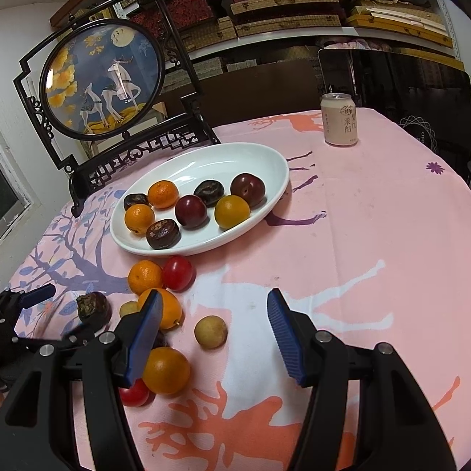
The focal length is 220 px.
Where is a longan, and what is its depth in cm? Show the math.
Position in the image: (210, 332)
Opposite edges: (195, 338), (227, 326)
Apparent size = √((227 - 195)² + (338 - 326)²) = 34 px
Actual size ≈ 2.5 cm
Distance from the camera = focal length × actual size / apparent size = 220 × 2.5 / 34 = 16.2 cm
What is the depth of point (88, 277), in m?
0.272
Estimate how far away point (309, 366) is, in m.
0.064
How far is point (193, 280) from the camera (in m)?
0.218
